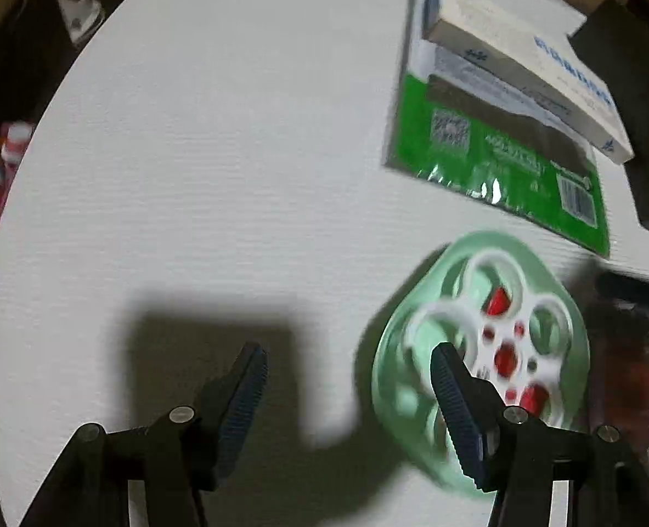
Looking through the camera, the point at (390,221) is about 0.19 m away.
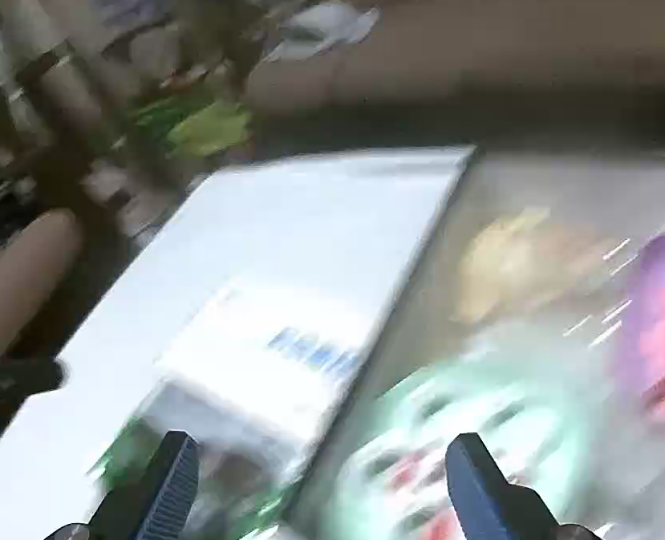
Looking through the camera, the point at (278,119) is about 1.27 m away.
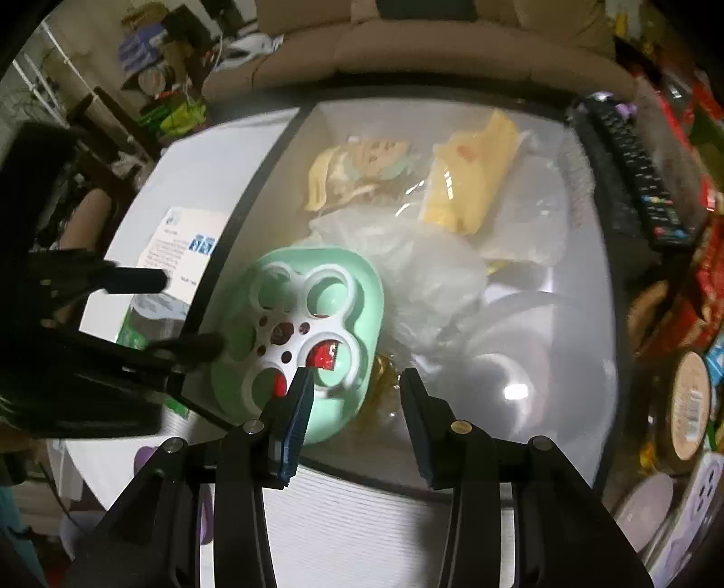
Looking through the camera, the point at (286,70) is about 0.68 m away.
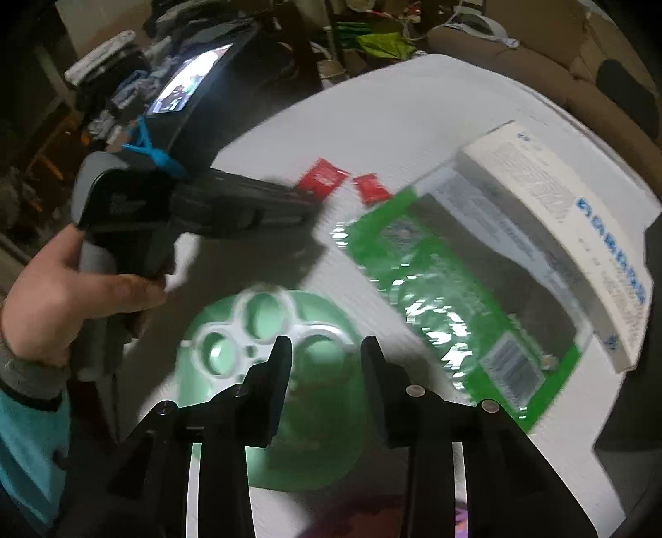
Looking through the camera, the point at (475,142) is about 0.17 m away.
